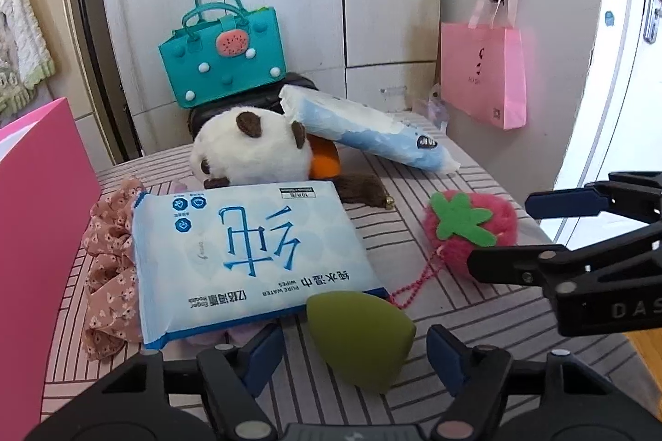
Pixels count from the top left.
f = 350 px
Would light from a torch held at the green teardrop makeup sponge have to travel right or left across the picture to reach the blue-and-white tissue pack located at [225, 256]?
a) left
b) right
a)
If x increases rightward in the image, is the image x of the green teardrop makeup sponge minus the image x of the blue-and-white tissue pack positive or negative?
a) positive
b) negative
a)
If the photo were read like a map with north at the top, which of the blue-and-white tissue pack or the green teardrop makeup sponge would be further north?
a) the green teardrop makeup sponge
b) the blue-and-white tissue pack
b)
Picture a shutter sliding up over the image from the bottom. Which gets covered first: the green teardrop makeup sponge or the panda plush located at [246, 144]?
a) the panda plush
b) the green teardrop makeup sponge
b)
